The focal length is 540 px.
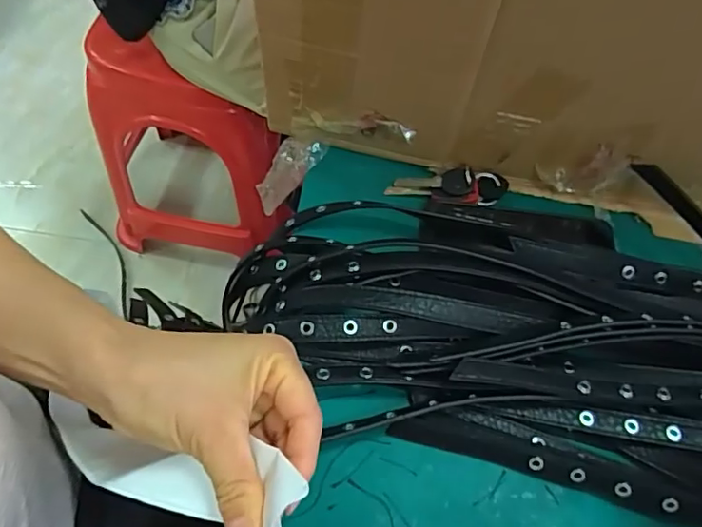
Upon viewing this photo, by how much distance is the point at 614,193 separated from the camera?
19.18 inches

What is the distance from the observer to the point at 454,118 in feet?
1.401

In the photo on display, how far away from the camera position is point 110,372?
0.254 m

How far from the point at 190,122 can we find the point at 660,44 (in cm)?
73.6

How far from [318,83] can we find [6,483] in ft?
1.086

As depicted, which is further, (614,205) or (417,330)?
(614,205)

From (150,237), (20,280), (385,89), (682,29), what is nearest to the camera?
(20,280)

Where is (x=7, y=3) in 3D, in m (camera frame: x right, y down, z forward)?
(-0.997, -0.757, 1.628)

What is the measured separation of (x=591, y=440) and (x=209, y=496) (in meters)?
0.261

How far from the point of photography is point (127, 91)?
884 millimetres

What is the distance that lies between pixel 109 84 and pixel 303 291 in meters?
0.669

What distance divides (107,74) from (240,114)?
0.689 feet

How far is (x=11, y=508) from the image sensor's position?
239 mm

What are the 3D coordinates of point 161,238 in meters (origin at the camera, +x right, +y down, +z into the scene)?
(-0.382, -0.051, 1.114)

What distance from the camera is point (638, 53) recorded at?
35.0 centimetres

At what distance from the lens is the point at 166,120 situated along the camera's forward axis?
2.976ft

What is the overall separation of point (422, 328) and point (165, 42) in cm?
59.4

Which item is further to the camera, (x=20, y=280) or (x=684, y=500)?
(x=684, y=500)

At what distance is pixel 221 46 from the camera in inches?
28.80

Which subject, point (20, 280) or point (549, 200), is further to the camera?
point (549, 200)

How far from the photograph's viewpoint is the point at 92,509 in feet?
1.158

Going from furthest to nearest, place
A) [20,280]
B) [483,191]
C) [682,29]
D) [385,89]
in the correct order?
[483,191] → [385,89] → [682,29] → [20,280]

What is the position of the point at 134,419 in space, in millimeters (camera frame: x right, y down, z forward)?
(-98, 71, 252)
